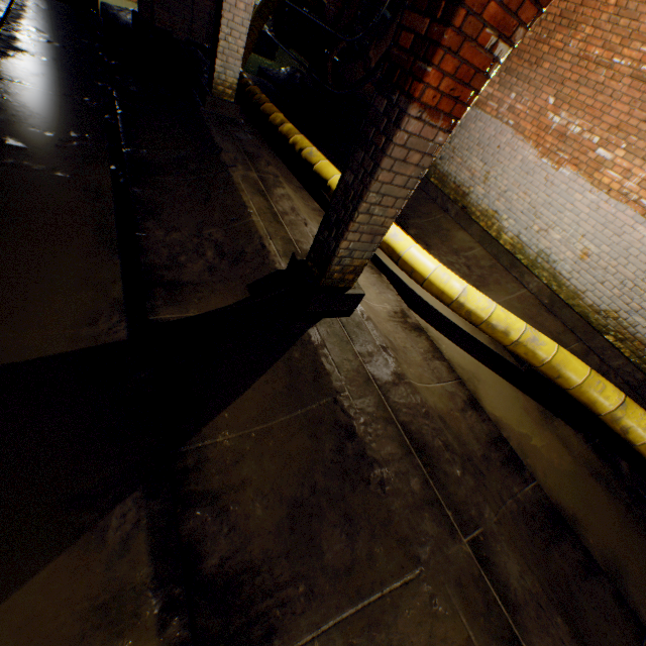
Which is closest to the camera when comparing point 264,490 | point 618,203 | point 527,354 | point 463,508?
point 264,490

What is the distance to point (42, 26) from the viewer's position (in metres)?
6.83

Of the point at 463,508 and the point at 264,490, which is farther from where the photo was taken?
the point at 463,508

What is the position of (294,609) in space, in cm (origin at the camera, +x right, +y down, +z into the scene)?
(-17, 166, 188)

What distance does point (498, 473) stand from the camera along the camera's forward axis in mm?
3162

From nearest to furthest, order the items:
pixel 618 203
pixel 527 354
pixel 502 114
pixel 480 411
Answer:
pixel 480 411, pixel 527 354, pixel 618 203, pixel 502 114

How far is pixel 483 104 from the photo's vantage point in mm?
6703

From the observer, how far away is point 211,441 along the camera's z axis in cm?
235

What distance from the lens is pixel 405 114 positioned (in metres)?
2.16

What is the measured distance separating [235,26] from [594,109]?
19.4 feet

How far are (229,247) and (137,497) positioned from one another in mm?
2592

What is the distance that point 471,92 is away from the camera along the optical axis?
2.18 m

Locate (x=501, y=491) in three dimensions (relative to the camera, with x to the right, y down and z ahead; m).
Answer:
(1.66, 1.56, 3.00)

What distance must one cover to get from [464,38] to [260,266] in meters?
2.47

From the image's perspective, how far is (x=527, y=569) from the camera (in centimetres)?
227

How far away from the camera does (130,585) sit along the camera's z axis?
180 cm

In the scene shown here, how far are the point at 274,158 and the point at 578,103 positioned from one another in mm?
5248

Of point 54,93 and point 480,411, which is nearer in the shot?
point 480,411

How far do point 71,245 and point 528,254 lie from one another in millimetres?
7120

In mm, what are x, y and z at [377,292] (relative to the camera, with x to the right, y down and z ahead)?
(765, -436, 4574)

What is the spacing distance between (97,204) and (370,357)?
3.62 metres

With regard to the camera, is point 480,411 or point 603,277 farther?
point 603,277

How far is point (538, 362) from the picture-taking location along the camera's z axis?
171 inches
